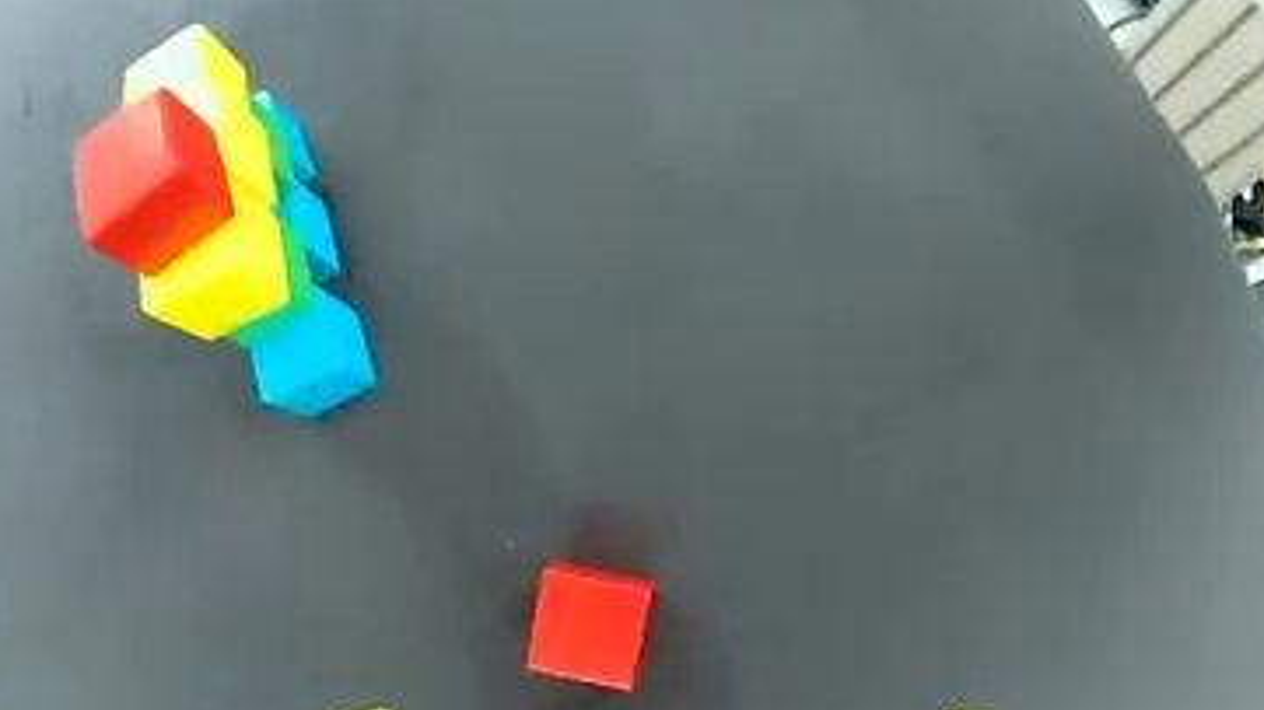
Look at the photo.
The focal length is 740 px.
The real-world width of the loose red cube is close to 0.033 m.
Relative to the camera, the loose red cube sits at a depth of 0.203 m.
